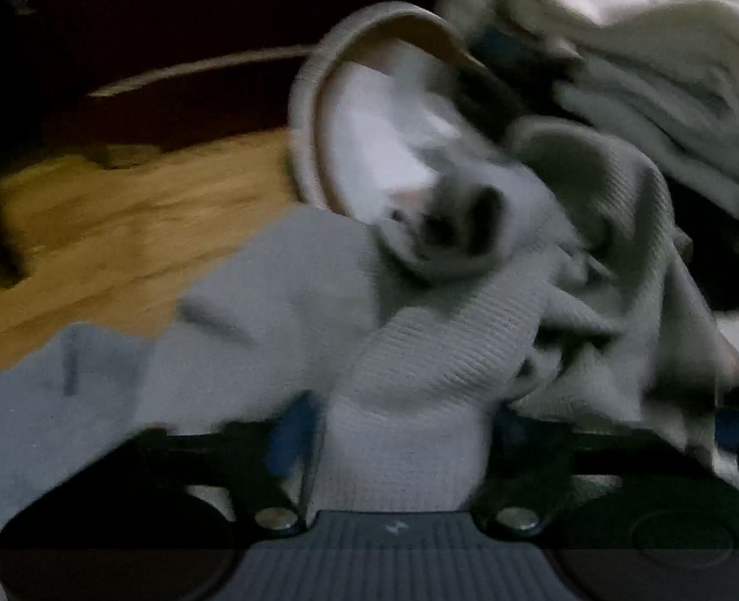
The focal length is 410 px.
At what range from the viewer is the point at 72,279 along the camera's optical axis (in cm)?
22.6

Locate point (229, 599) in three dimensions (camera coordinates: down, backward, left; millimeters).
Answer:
(41, -42, 20)

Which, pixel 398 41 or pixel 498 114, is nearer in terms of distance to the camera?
pixel 498 114

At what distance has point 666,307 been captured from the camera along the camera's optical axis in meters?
0.154

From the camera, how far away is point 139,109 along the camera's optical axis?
28.2 cm

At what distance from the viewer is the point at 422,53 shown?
351mm

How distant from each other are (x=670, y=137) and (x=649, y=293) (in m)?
0.127

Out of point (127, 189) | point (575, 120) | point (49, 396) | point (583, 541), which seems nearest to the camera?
point (583, 541)

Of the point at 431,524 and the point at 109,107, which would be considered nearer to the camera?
the point at 431,524

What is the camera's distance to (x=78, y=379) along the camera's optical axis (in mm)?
171

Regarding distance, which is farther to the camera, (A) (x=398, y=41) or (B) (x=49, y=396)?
(A) (x=398, y=41)

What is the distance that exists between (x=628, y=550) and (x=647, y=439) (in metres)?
0.043

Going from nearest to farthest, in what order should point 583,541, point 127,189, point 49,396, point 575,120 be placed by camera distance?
point 583,541, point 49,396, point 575,120, point 127,189

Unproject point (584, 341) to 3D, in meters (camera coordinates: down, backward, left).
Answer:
(0.016, -0.144, -0.085)

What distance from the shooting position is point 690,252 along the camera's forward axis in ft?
0.566

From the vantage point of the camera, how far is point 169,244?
25.6 centimetres

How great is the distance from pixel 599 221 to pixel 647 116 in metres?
0.112

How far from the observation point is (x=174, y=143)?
324 millimetres

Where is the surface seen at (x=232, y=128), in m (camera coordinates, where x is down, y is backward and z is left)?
(-0.162, -0.345, 0.131)

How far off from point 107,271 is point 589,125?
343 mm

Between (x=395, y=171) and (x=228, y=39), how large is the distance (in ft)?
0.627

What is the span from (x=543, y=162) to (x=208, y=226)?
0.724ft

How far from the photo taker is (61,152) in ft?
1.045
